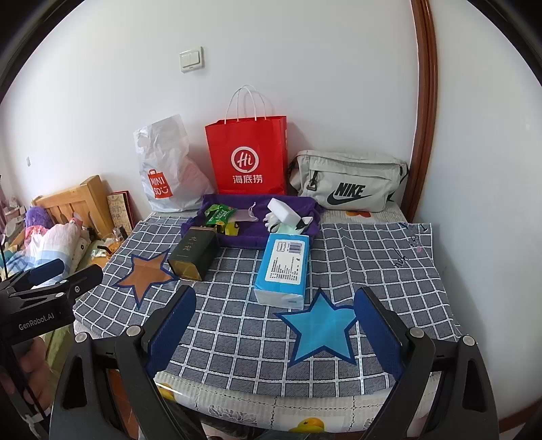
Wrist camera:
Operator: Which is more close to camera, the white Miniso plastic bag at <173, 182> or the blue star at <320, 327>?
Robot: The blue star.
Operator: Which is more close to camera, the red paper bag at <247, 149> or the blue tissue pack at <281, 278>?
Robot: The blue tissue pack.
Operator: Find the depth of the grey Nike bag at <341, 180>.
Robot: 58.6 cm.
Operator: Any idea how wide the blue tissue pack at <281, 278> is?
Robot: 9.0 cm.
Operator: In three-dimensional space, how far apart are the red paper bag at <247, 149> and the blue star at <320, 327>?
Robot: 50.4 cm.
